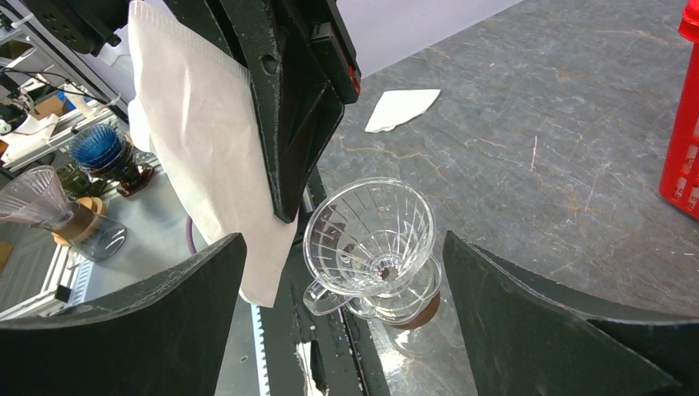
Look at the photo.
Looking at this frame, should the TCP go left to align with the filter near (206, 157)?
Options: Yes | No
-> Yes
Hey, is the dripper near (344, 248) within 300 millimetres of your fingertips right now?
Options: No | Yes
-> Yes
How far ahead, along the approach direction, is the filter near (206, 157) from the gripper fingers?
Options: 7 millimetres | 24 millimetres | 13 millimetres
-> 24 millimetres
